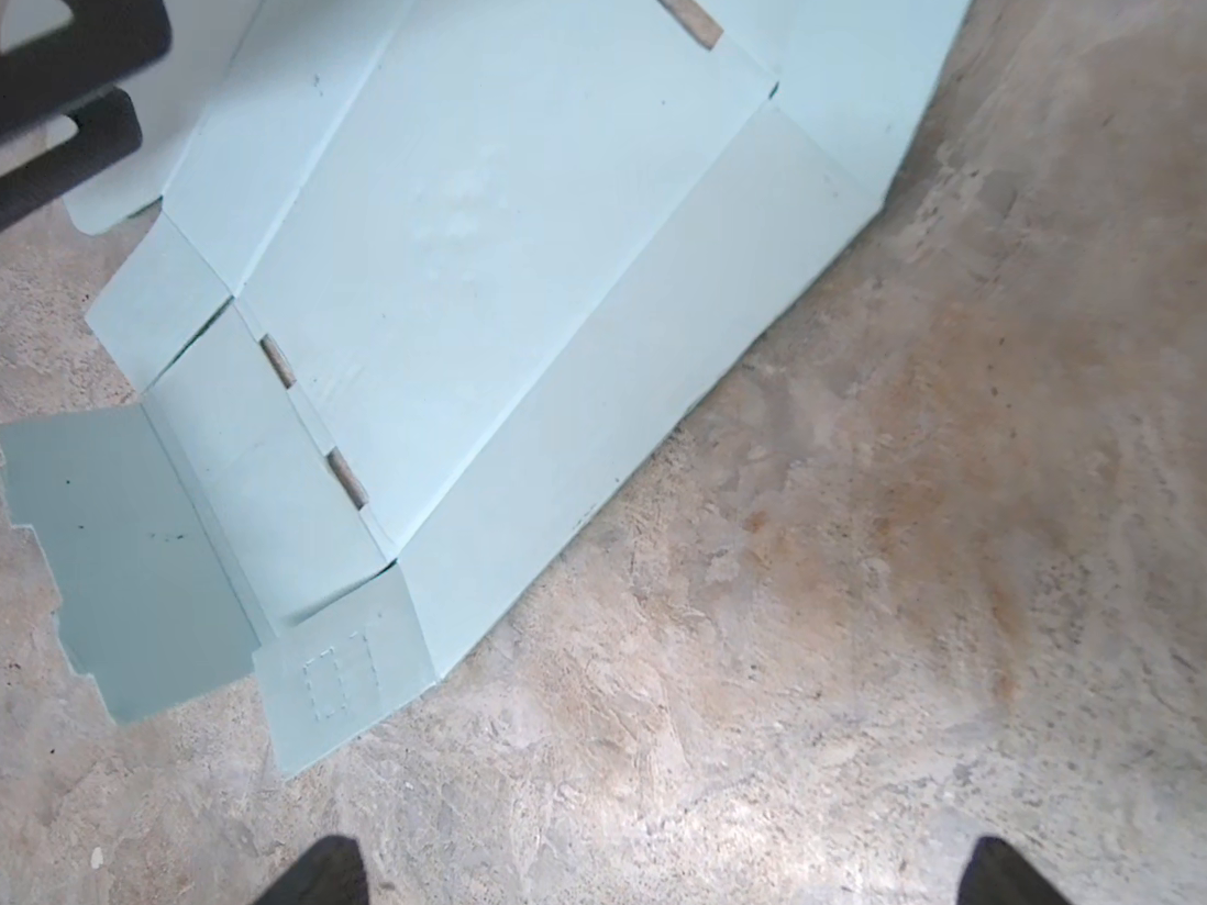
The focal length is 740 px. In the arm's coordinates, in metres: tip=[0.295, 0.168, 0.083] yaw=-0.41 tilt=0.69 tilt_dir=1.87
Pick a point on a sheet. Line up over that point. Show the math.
Sheet: at (499, 183)
Going straight down, the gripper lands at: (796, 725)
Gap right in the picture ≈ -0.074 m
Gap up in the picture ≈ 0.120 m
Picture right, in the arm's axes = (cos(yaw), sin(yaw)) = (cos(-0.41), sin(-0.41)) = (0.917, -0.399)
Picture up, in the arm's axes = (-sin(yaw), cos(yaw)) = (0.399, 0.917)
Move = gap right · picture right + gap up · picture up = -0.074 · (0.917, -0.399) + 0.120 · (0.399, 0.917) = (-0.020, 0.140) m
Target = tip + move = (0.295, 0.168) + (-0.020, 0.140) = (0.275, 0.308) m
Distance to move = √((-0.020)² + 0.140²) = 0.141 m
Lined up before the move (within 0.02 m)? 0.141 ≥ 0.02, so no
